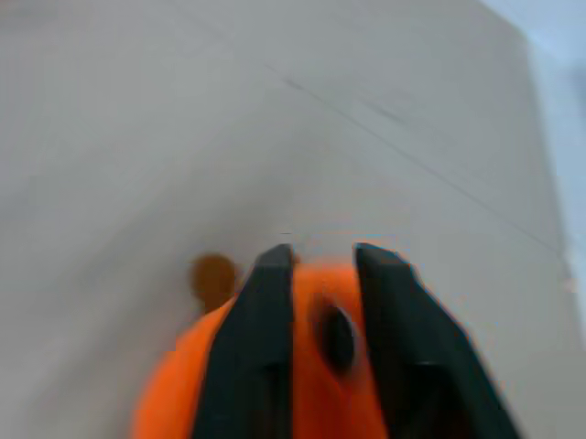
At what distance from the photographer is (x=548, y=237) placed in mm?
263

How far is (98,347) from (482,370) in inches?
4.50

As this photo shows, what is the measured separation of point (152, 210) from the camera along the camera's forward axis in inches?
6.07

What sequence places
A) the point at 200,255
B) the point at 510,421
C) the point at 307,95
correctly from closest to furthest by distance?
the point at 510,421 < the point at 200,255 < the point at 307,95

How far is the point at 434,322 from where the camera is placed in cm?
6.7

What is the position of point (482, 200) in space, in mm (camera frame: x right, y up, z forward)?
(132, 13, 254)

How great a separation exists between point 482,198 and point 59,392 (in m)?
0.26

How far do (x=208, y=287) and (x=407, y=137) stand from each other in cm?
18.2

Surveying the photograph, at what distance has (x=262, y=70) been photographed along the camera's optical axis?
0.23 m

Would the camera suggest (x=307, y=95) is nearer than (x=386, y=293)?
No

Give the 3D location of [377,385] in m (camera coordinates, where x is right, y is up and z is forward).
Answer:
(0.018, -0.035, 0.077)

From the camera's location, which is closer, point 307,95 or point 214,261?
point 214,261

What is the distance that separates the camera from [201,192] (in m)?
0.17

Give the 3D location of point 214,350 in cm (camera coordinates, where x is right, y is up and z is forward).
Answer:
(-1.4, -2.3, 6.3)

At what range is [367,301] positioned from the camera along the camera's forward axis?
0.271ft

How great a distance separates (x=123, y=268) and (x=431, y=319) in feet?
0.37

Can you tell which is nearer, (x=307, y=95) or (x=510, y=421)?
(x=510, y=421)

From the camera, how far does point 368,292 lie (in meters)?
0.08

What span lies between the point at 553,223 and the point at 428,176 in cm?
11.5

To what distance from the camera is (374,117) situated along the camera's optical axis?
25.3 cm

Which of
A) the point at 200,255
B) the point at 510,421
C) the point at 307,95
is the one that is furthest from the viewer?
the point at 307,95

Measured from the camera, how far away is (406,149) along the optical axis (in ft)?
0.82

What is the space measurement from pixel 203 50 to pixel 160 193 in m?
0.11
